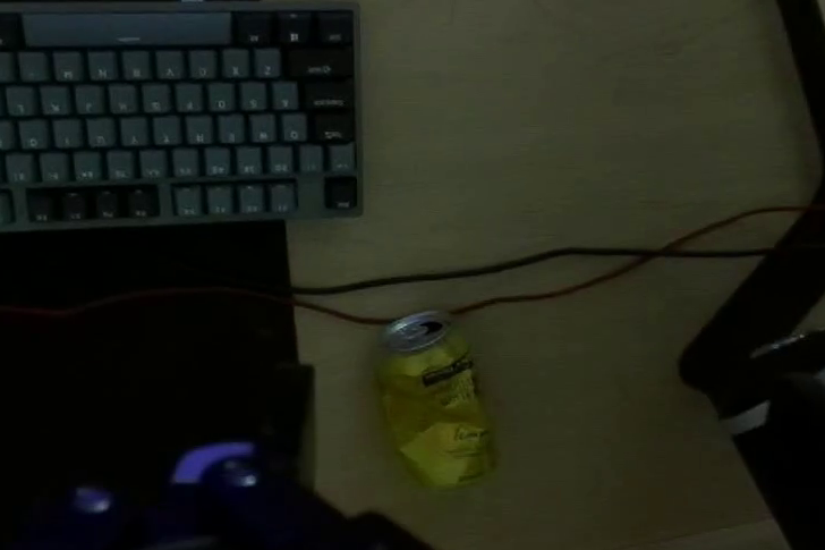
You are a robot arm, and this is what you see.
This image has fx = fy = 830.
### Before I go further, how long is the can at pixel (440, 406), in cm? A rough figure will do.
13

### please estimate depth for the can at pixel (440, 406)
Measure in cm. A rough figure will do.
57

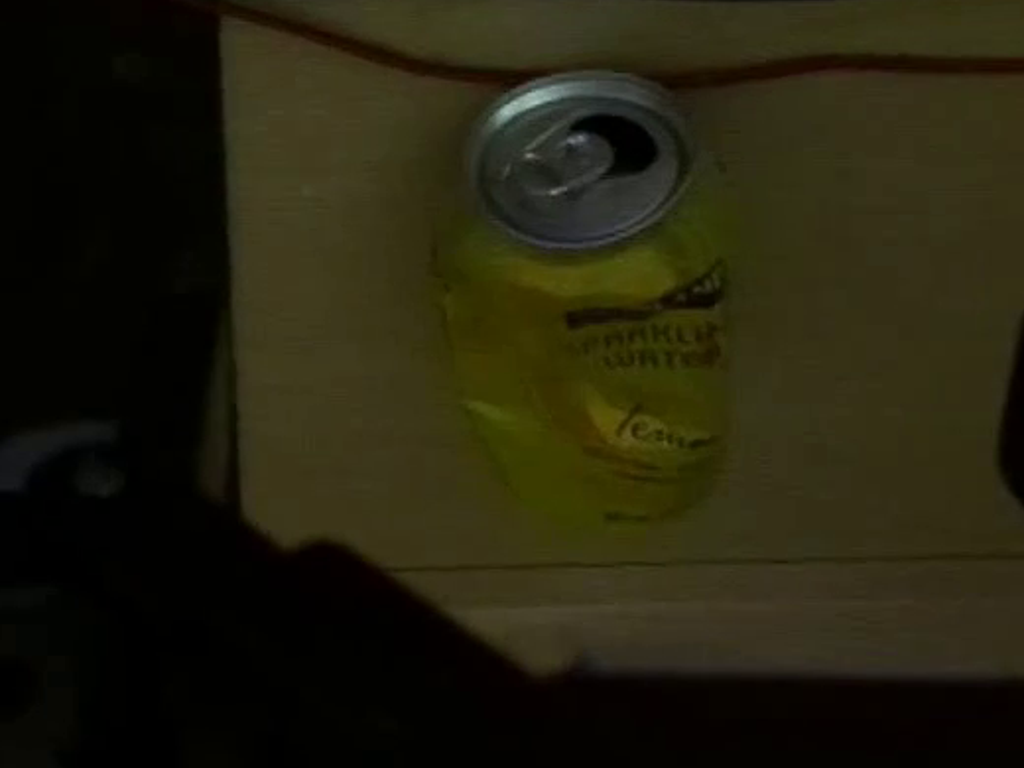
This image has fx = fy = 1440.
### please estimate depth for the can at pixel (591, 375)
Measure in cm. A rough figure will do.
35

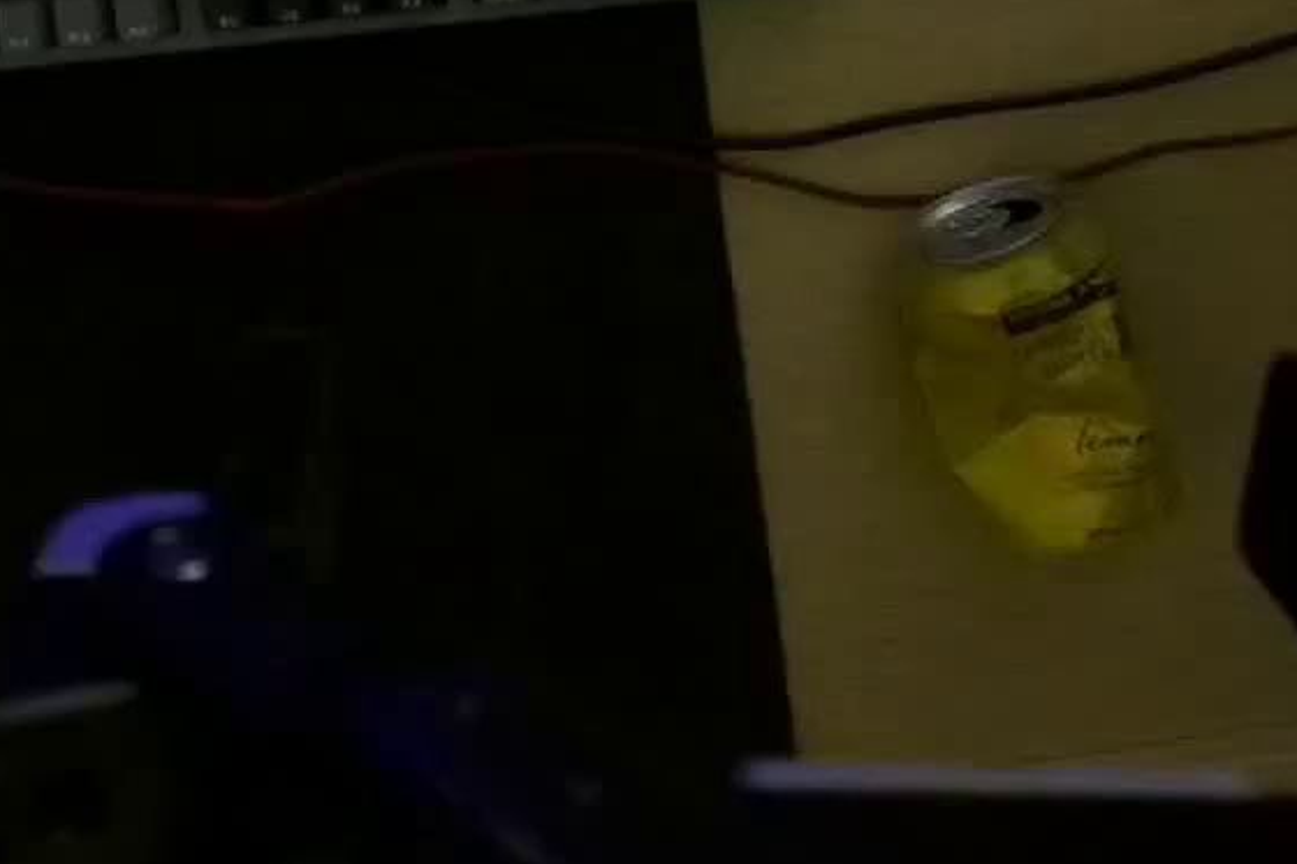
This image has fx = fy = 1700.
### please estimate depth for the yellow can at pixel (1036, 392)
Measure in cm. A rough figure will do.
55

